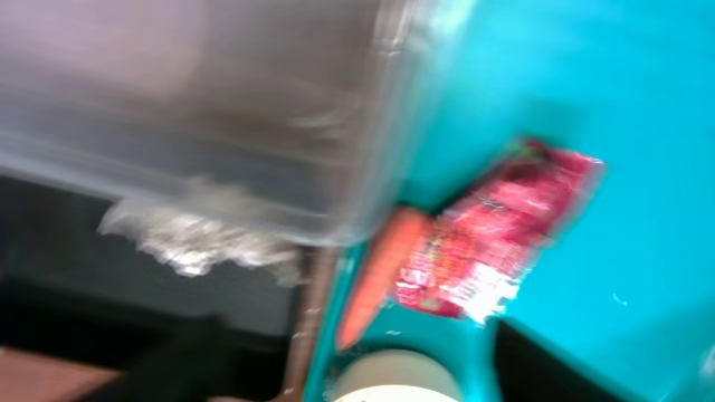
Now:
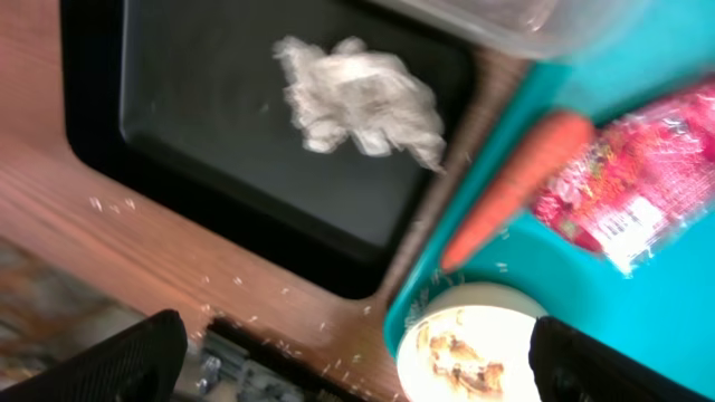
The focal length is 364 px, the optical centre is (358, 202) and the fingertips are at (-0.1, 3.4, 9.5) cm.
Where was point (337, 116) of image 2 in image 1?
[199, 247]
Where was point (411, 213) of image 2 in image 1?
[298, 307]
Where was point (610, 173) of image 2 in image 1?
[449, 254]
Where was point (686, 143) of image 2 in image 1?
[501, 217]
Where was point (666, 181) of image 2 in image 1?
[496, 246]
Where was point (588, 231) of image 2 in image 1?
[447, 300]
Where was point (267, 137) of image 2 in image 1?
[140, 274]
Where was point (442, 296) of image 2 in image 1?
[348, 369]
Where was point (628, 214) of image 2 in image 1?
[474, 279]
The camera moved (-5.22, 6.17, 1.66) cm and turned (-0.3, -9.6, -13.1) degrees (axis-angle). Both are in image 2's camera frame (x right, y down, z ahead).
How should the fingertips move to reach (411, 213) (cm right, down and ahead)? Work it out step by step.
In image 1: (298, 307)
Lens distortion: small
Without the rotation = (298, 307) rotated by (0.3, 9.6, 13.1) degrees = (338, 294)
Parallax in y = 294 - 213 = 81 px
Pixels from centre = 294 - 202 = 92 px
Depth = (focal length × move down - pixels from centre × move ahead) / parallax = (364 × 6.17 - 92 × 1.66) / 81 = (2245.88 - 152.72) / 81 = 2093.16 / 81 = 25.8 cm
Right of the camera = (x - centre x) × depth / focal length = (411 - 358) × 25.8 / 364 = 3.8 cm
Down from the camera = (y - centre y) × depth / focal length = (213 - 202) × 25.8 / 364 = 0.8 cm
From the fingertips = (right, down, depth) - fingertips = (3.8, 0.8, 25.8) - (-0.1, 3.4, 9.5) = (3.9, -2.6, 16.3) cm
Would the fingertips close on that exact spot? no
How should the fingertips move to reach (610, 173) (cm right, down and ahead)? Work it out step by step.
In image 1: (449, 254)
Lens distortion: small
Without the rotation = (449, 254) rotated by (0.3, 9.6, 13.1) degrees = (501, 282)
Parallax in x = 501 - 610 = -109 px
Pixels from centre = 501 - 358 = 143 px
Depth = (focal length × move right - pixels from centre × move ahead) / parallax = (364 × (-5.22) - 143 × 1.66) / (-109) = (-1900.08 - 237.38) / (-109) = -2137.46 / (-109) = 19.6 cm
Right of the camera = (x - centre x) × depth / focal length = (610 - 358) × 19.6 / 364 = 13.6 cm
Down from the camera = (y - centre y) × depth / focal length = (173 - 202) × 19.6 / 364 = -1.6 cm
From the fingertips = (right, down, depth) - fingertips = (13.6, -1.6, 19.6) - (-0.1, 3.4, 9.5) = (13.7, -5.0, 10.1) cm
Would the fingertips close on that exact spot? no
